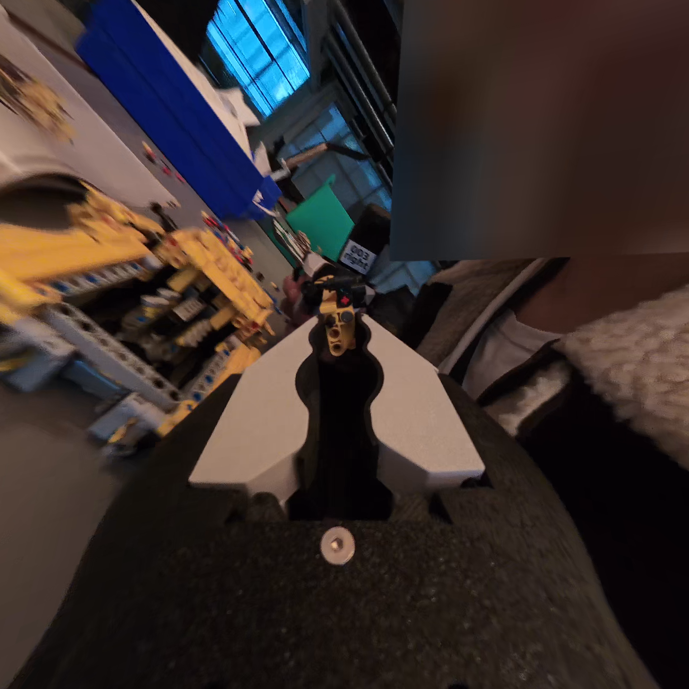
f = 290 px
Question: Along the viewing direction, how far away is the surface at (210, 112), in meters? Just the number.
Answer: 0.419

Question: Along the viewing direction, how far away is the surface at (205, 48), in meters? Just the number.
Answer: 4.761

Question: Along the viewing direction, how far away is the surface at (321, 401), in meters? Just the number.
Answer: 0.368

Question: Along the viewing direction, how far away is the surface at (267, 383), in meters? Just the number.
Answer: 0.091

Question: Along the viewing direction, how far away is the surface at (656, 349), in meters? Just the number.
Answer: 0.162

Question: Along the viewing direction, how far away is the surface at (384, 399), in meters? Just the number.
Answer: 0.085

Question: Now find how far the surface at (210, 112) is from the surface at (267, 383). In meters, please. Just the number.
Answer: 0.508

